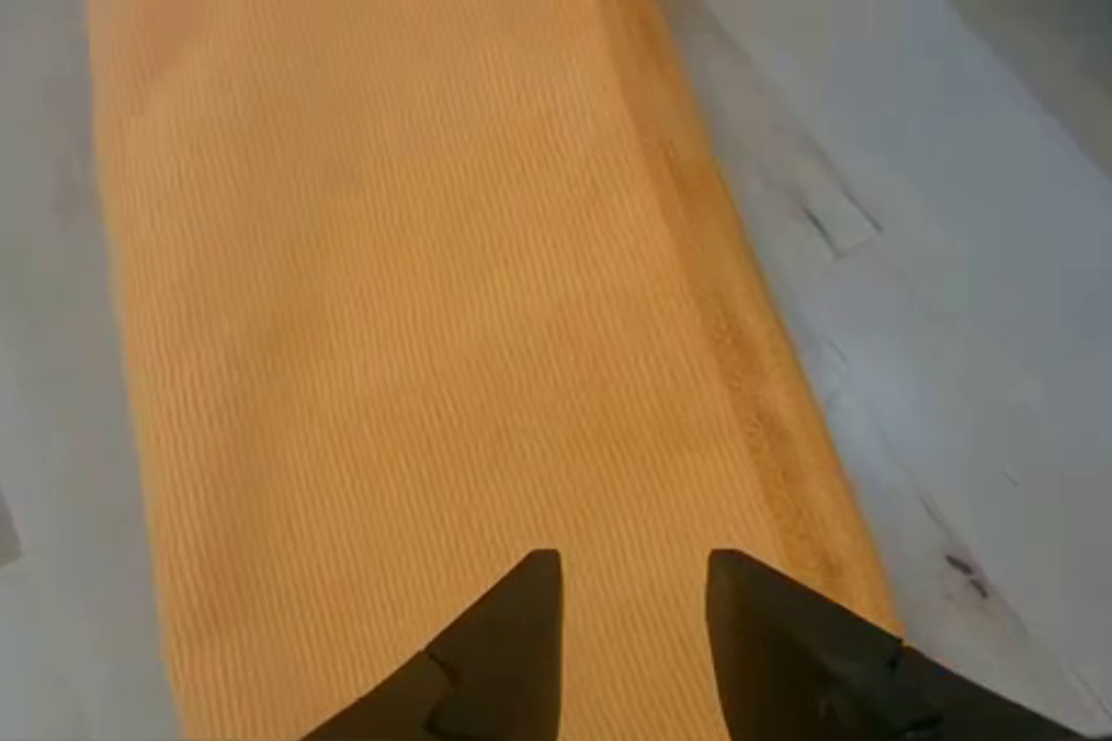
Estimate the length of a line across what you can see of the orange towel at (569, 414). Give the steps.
Physical size ≈ 15.7 cm
Edge pixels: (143, 473), (805, 382)
Size in the image = √((805 − 143)² + (473 − 382)²) = 668 px
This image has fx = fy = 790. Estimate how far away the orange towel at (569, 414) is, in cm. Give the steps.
Distance from the camera = focal length × physical size / size in the image = 790 × 15.7 / 668 = 18.6 cm
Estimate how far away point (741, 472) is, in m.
0.17
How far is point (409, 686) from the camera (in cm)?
6.6
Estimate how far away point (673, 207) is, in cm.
18.1
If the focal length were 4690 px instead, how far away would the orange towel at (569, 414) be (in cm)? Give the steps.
Distance from the camera = focal length × physical size / size in the image = 4690 × 15.7 / 668 = 110.2 cm
